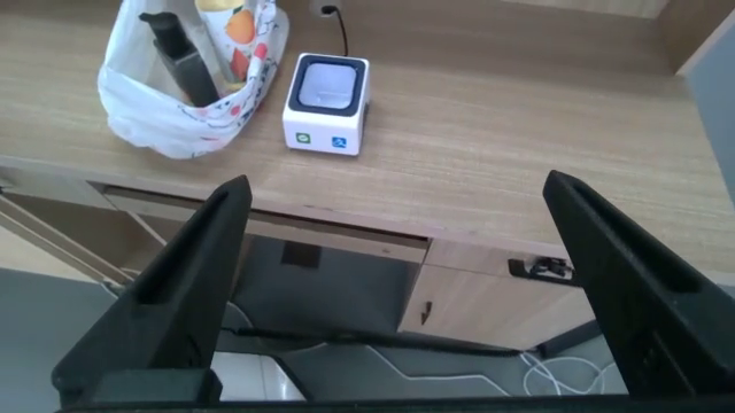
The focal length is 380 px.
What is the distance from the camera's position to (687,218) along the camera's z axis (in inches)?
17.87

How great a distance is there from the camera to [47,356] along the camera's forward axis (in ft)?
3.345

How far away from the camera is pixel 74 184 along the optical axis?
0.546 meters

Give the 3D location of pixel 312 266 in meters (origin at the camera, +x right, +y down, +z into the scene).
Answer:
(-0.163, 0.180, 1.157)

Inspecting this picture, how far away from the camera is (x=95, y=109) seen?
0.517 m

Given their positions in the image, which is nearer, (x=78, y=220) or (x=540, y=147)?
(x=540, y=147)

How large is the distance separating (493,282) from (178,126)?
504 millimetres

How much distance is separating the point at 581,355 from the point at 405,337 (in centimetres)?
51.0

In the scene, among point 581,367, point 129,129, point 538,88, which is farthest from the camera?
point 581,367

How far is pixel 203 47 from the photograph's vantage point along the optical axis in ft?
1.872

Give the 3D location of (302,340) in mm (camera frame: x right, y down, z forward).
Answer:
(-177, 368, 1048)

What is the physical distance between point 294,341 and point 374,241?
2.111ft

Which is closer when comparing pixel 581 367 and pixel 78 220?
pixel 78 220

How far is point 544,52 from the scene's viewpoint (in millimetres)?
602

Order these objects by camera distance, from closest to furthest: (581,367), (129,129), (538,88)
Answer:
(129,129) < (538,88) < (581,367)

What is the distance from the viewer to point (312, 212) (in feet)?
1.502

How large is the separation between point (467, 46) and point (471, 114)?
0.151m

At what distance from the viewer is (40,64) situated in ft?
1.834

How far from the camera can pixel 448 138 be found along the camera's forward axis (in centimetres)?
50.6

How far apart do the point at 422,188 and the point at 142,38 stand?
15.76 inches

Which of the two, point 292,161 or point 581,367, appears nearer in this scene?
point 292,161

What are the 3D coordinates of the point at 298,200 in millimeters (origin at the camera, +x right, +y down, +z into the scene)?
(-81, -9, 451)

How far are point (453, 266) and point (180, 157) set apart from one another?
0.410 meters
